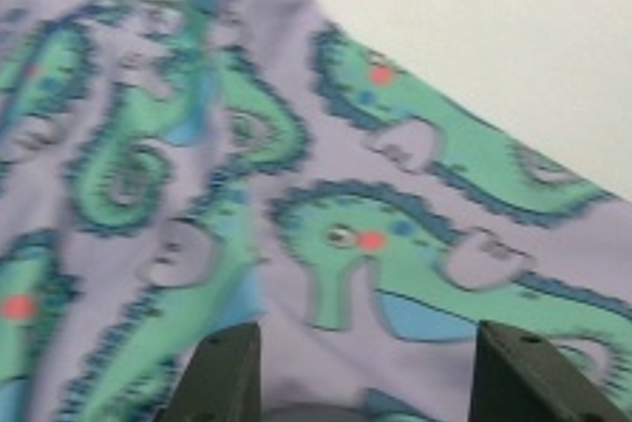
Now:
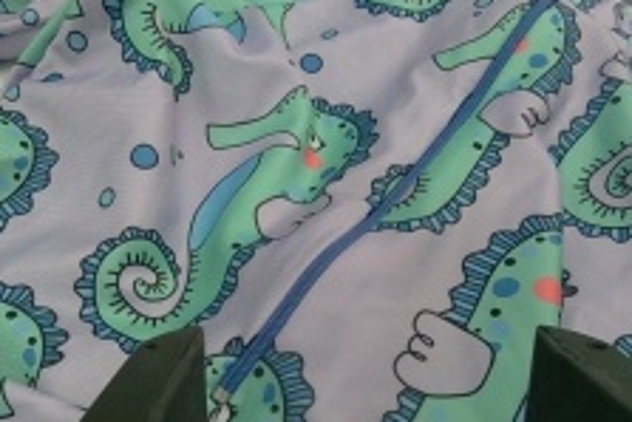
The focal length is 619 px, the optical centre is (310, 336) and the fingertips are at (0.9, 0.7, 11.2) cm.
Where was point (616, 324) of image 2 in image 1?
[103, 318]
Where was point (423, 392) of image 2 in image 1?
out of view
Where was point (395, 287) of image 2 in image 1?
out of view
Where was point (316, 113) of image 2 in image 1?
out of view
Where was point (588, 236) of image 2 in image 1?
[104, 239]
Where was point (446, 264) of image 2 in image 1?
out of view
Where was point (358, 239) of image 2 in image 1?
out of view
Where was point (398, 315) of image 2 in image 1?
out of view
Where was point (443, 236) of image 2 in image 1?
out of view
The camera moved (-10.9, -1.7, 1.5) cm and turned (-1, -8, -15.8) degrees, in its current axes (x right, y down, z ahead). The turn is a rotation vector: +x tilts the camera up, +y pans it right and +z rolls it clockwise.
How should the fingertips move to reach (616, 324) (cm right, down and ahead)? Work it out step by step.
In image 1: (103, 318)
Lens distortion: small
Corrected for the turn = (103, 318) rotated by (1, 8, 15.8) degrees = (208, 266)
Parallax in x = 208 − 616 = -408 px
Pixels from centre = 208 − 310 = -102 px
Depth = (focal length × move right − pixels from centre × move ahead) ÷ parallax = (619 × (-10.9) − (-102) × 1.5) ÷ (-408) = (-6747.1 − (-153)) ÷ (-408) = -6594.1 ÷ (-408) = 16.2 cm
Right of the camera = (x − centre x) × depth ÷ focal length = (616 − 310) × 16.2 ÷ 619 = 8.0 cm
Down from the camera = (y − centre y) × depth ÷ focal length = (324 − 336) × 16.2 ÷ 619 = -0.3 cm
Offset = (right, down, depth) − fingertips = (8.0, -0.3, 16.2) − (0.9, 0.7, 11.2) = (7.1, -1.0, 5.0) cm
Would the fingertips close on that exact spot? no
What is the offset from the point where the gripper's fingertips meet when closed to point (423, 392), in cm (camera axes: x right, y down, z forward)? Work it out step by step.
In image 1: out of view, so can't triangulate
Estimated depth ≈ 14.5 cm
Right of the camera = (x − centre x) × depth ÷ focal length = (423 − 310) × 14.5 ÷ 619 = 2.6 cm
Down from the camera = (y − centre y) × depth ÷ focal length = (392 − 336) × 14.5 ÷ 619 = 1.3 cm
Offset = (right, down, depth) − fingertips = (2.6, 1.3, 14.5) − (0.9, 0.7, 11.2) = (1.7, 0.6, 3.3) cm
Would the fingertips close on that exact spot? no
